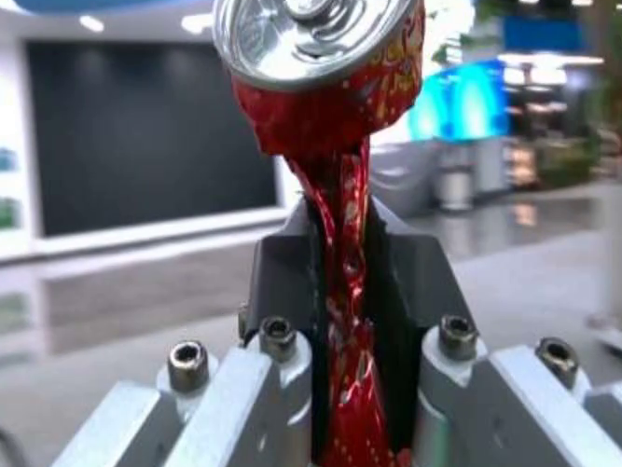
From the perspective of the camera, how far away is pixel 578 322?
177.5cm

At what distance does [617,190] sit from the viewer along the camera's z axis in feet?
4.770

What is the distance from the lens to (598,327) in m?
1.707

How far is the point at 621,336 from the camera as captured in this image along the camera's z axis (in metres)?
1.515
